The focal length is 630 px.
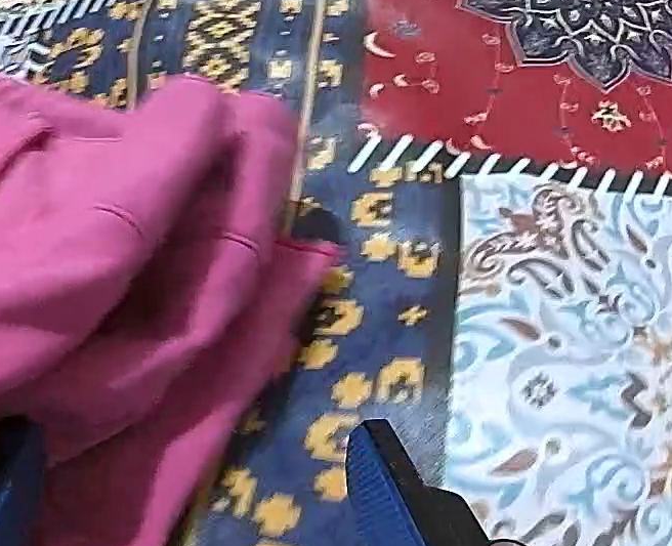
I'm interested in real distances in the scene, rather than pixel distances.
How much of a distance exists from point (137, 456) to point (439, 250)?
0.101 meters

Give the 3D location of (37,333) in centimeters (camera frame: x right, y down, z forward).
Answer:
(-4.9, 1.0, 9.6)

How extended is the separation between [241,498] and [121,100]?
16.2cm

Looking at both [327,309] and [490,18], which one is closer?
[327,309]

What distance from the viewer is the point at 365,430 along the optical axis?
0.385 feet

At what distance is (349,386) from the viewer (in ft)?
0.516

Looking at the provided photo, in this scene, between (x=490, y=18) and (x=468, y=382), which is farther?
(x=490, y=18)

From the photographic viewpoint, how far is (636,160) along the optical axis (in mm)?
198

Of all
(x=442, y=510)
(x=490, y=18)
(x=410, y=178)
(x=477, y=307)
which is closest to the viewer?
(x=442, y=510)

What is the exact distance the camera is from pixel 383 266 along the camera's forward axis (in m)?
0.181

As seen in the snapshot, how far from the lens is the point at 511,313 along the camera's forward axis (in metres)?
0.163

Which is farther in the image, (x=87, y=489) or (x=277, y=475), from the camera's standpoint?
(x=277, y=475)

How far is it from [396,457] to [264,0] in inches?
7.42

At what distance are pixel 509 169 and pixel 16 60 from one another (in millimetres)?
227

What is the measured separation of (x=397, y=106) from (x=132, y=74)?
0.104m

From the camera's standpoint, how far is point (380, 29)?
22.5 cm

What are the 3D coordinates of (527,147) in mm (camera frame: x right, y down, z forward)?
(65, -41, 203)

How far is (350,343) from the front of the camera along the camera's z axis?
166 mm

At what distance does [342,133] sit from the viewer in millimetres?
206

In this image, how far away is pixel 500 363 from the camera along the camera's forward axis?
0.154 metres

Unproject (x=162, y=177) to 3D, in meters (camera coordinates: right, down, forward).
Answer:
(-0.033, -0.019, 0.118)

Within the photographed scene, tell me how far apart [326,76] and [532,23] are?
0.088 m

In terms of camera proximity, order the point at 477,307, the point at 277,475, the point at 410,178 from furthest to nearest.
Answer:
the point at 410,178 → the point at 477,307 → the point at 277,475
